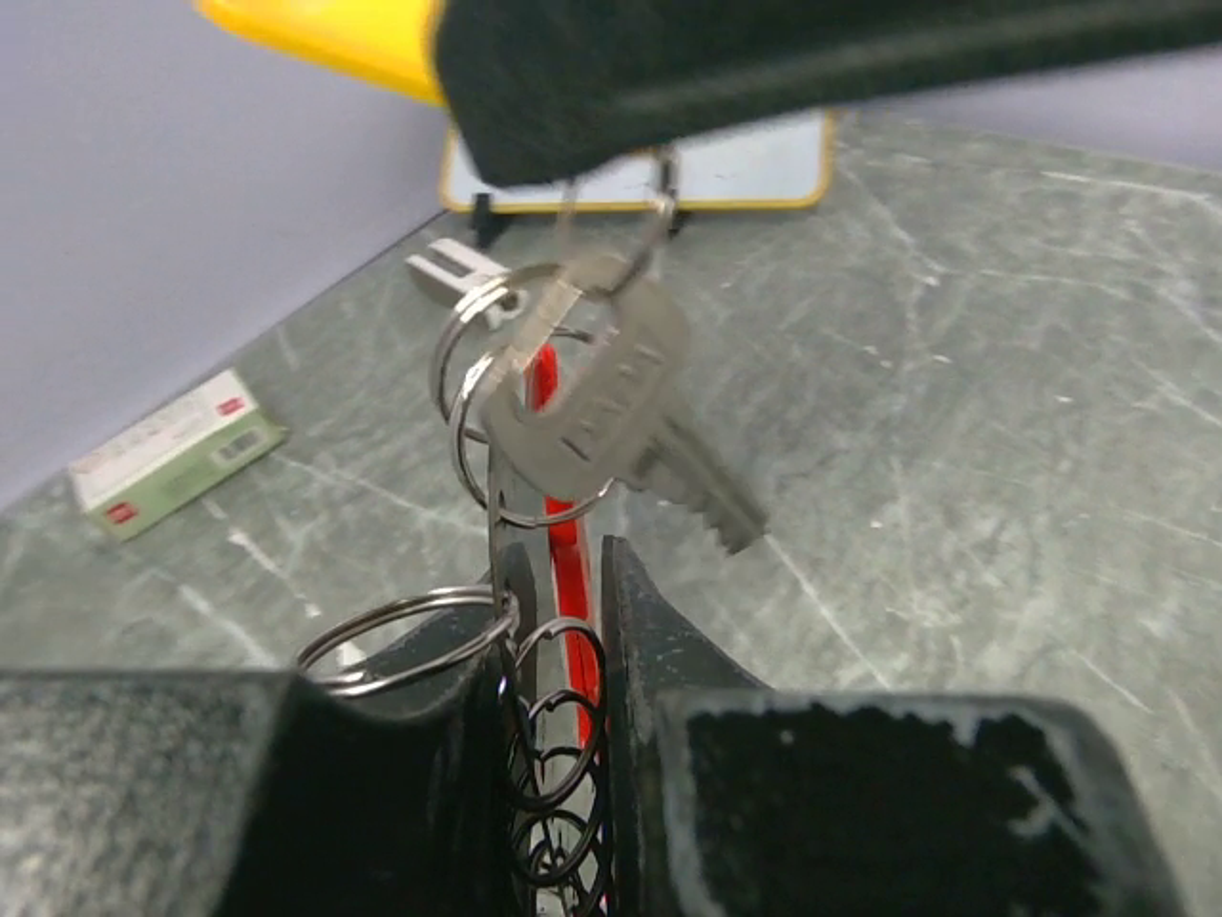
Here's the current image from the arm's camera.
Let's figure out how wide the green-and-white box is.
6.1 cm
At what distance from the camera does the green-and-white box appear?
44.2 cm
